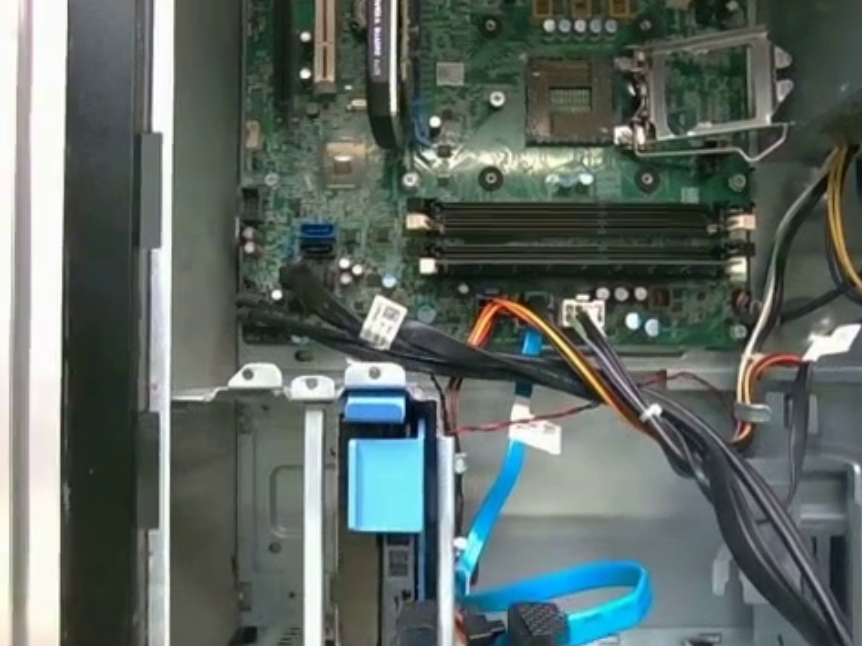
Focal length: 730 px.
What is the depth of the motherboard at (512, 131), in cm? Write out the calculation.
Actual size ≈ 21.2 cm
Edges: (245, 131), (693, 131)
Apparent size = 693 - 245 = 448 px
Distance = focal length * actual size / apparent size = 730 * 21.2 / 448 = 34.5 cm
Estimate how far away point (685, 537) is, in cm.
36.0
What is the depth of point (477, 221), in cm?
33.7
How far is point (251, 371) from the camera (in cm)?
20.6
